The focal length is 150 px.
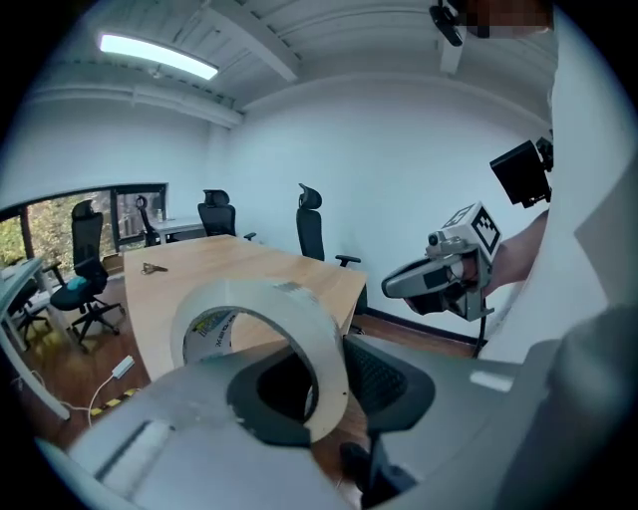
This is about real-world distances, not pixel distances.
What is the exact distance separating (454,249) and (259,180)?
2257mm

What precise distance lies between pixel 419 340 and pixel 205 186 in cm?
422.0

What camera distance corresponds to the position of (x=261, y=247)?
3.161 ft

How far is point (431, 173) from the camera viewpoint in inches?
40.78

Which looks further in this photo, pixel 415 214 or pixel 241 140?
pixel 241 140

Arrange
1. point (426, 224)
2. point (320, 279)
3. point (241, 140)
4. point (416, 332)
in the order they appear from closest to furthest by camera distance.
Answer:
point (320, 279)
point (426, 224)
point (416, 332)
point (241, 140)

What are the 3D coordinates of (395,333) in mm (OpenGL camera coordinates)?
(745, -777, -1358)

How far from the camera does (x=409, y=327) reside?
4.680 ft

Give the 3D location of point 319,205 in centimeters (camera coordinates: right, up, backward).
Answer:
(-2.4, 43.7, -122.3)

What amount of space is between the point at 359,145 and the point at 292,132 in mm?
866

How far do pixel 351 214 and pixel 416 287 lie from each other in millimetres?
1373

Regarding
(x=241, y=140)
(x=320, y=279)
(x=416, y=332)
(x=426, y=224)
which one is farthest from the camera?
(x=241, y=140)

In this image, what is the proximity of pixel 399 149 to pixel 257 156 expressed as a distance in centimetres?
179.9

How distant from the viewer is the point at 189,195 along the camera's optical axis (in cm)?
210.3

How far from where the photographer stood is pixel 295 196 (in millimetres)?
1683

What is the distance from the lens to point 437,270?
0.165 metres

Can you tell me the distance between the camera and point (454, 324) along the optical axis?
1.199 m

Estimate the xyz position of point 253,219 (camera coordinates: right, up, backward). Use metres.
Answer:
(-1.016, 0.563, -2.076)

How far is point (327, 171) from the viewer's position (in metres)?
1.444

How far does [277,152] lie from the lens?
1.641 meters

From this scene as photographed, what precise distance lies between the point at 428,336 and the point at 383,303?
622 millimetres

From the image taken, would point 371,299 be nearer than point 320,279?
No

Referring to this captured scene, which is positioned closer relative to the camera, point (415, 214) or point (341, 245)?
point (415, 214)
